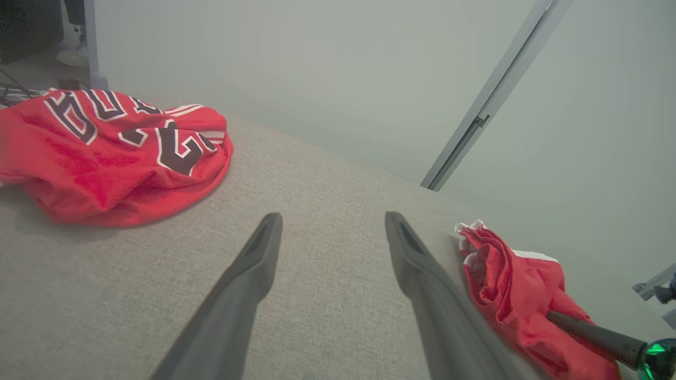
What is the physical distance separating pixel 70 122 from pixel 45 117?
1.5cm

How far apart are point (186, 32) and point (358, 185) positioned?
0.583 metres

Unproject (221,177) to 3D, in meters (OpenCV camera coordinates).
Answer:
(-0.117, -0.006, 0.264)

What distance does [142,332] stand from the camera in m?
0.148

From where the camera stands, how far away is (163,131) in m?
0.229

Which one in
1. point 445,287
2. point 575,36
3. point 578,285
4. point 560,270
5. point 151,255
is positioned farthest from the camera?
point 575,36

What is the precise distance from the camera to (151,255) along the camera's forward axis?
18.4cm

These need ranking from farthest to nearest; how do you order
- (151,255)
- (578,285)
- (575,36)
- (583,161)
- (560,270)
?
(583,161) > (575,36) > (578,285) > (560,270) > (151,255)

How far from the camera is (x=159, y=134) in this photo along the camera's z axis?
0.227 meters

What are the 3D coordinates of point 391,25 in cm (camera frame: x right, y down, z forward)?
(12.3, -35.9, 58.6)

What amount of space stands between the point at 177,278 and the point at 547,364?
29.5cm

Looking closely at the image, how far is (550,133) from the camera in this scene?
690 mm

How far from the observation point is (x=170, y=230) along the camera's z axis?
8.08 inches

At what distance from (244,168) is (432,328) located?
0.282m

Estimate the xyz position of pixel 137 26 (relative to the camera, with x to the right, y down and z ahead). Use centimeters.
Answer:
(-48.0, -38.0, 60.7)

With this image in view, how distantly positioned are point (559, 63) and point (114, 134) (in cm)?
85.6

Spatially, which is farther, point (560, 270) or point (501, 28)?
point (501, 28)

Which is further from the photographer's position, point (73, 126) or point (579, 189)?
point (579, 189)

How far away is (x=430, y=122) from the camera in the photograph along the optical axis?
0.696 metres

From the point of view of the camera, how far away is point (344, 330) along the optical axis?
19.1 centimetres

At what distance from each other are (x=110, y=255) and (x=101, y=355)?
6.6 centimetres

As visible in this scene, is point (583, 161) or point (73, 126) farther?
point (583, 161)

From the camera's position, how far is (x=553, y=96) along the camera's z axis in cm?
64.5
